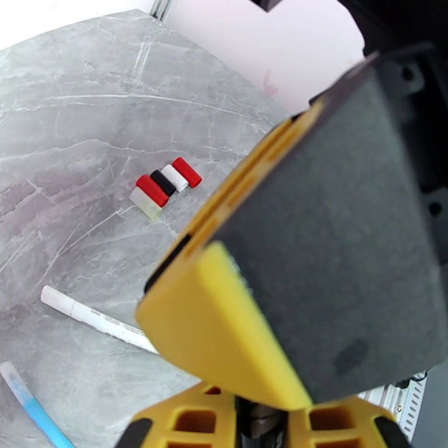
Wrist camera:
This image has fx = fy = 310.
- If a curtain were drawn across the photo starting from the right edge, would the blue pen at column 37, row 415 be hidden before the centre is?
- no
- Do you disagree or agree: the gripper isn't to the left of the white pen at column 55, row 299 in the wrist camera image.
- agree
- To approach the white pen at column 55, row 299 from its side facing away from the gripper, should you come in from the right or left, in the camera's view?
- left
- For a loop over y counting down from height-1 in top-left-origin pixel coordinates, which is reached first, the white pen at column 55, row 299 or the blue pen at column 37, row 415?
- the blue pen
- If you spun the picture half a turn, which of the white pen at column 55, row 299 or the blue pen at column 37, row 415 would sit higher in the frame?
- the blue pen
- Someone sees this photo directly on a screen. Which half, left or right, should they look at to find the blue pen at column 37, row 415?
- left
